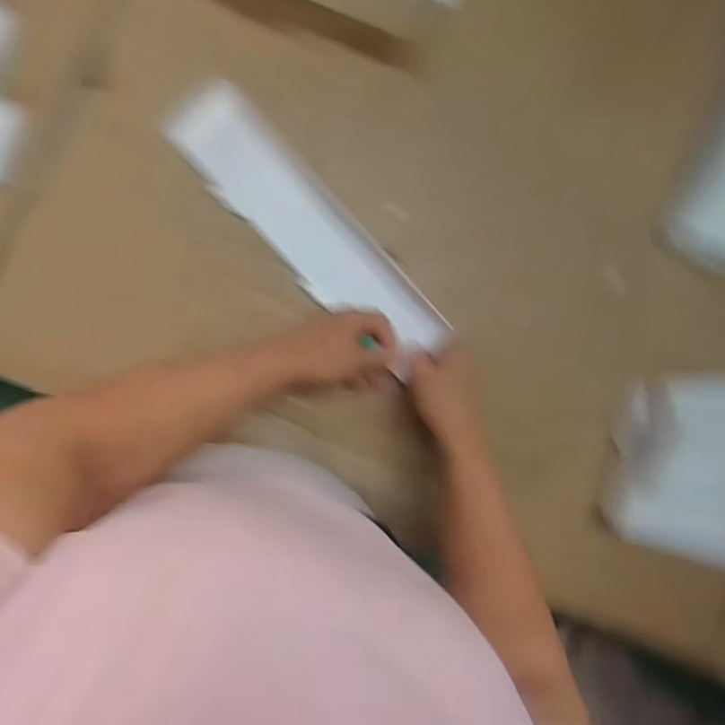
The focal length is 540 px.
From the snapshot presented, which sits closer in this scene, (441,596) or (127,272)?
(441,596)

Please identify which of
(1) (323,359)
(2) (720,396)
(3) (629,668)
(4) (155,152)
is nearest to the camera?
(1) (323,359)

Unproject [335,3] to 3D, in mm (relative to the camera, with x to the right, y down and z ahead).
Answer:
(-29, -375, 564)

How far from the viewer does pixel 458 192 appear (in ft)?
1.83

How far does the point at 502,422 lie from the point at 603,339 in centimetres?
13.8

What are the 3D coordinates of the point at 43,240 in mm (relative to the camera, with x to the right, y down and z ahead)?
(-314, -120, 532)

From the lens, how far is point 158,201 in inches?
22.10

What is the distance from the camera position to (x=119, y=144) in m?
0.54

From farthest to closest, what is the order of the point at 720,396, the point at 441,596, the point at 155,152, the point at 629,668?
the point at 629,668
the point at 720,396
the point at 155,152
the point at 441,596

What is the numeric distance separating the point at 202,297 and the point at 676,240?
19.97 inches

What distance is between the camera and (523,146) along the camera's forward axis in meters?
0.53

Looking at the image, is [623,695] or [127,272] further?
[623,695]

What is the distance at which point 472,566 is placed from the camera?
40.4 cm

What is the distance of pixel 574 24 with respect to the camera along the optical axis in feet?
1.65

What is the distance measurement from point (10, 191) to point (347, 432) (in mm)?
398

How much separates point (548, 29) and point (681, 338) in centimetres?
34.2

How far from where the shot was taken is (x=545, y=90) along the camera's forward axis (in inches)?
20.53

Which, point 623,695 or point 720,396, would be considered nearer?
point 720,396

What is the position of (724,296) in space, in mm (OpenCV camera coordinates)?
(388, -71, 579)

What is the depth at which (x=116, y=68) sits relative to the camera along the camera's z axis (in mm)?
521

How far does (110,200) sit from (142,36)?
15.9cm

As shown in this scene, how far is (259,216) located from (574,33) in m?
0.34

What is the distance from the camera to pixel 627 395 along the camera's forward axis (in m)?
0.58
